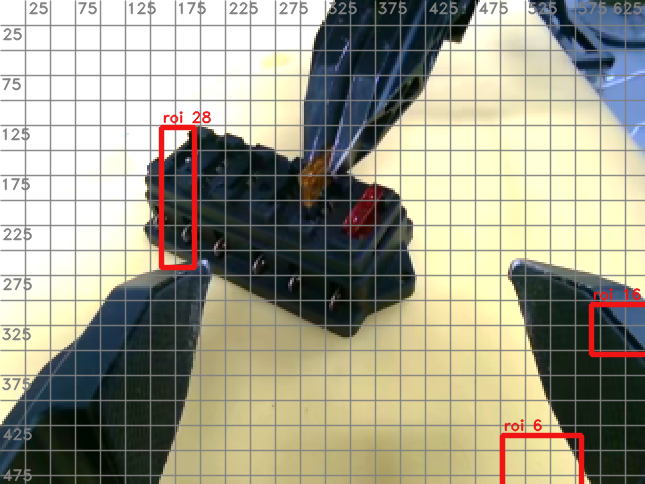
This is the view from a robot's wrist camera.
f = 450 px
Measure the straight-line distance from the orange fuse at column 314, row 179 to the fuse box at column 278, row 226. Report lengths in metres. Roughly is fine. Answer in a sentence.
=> As the crow flies, the orange fuse at column 314, row 179 to the fuse box at column 278, row 226 is 0.02 metres.
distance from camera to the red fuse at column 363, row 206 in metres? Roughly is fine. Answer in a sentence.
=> The scene depth at the red fuse at column 363, row 206 is 0.13 metres.
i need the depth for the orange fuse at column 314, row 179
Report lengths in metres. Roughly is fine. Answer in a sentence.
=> By my estimate, the orange fuse at column 314, row 179 is 0.13 metres from the camera.
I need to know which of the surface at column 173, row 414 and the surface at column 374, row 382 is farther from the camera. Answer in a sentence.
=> In terms of distance to the camera, between the surface at column 173, row 414 and the surface at column 374, row 382 the larger belongs to the surface at column 374, row 382.
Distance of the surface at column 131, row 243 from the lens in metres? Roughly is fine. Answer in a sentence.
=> The surface at column 131, row 243 has a depth from the camera of 0.18 metres.
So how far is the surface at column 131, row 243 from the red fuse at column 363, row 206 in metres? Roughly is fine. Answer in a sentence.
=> A straight line from the surface at column 131, row 243 to the red fuse at column 363, row 206 would be 0.10 metres long.
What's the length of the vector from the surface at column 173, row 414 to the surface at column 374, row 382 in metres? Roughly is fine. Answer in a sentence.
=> The straight-line distance between the surface at column 173, row 414 and the surface at column 374, row 382 is 0.07 metres.
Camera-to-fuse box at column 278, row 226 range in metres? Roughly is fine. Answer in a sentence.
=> Relative to the camera, the fuse box at column 278, row 226 sits at a depth of 0.14 metres.
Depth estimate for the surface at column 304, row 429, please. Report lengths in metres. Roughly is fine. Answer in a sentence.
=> Looking through the camera, the surface at column 304, row 429 is about 0.12 metres away.
